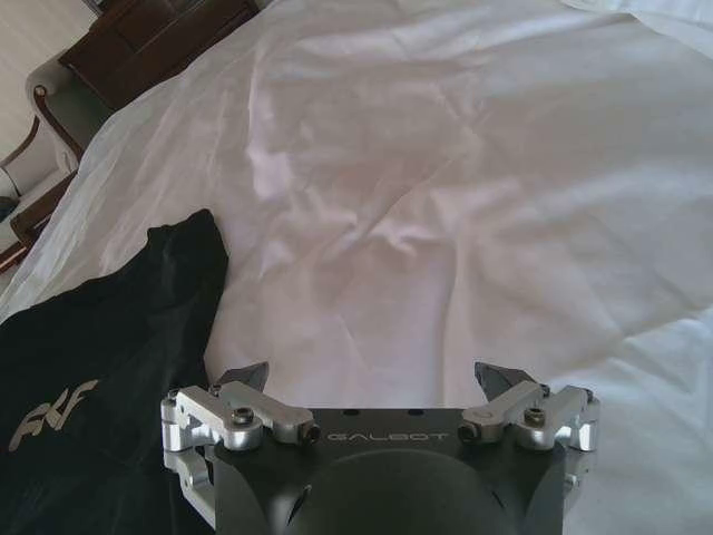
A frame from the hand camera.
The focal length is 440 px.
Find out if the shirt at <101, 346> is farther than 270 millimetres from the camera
Yes.
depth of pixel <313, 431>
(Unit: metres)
Depth: 0.12 metres.
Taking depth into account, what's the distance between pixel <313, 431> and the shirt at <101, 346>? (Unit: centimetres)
Around 46 centimetres, point to point.
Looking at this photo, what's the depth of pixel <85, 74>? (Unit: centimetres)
I'd estimate 264 centimetres.
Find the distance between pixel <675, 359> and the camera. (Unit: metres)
It's about 0.18 metres away.
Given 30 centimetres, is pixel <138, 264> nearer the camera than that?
No.
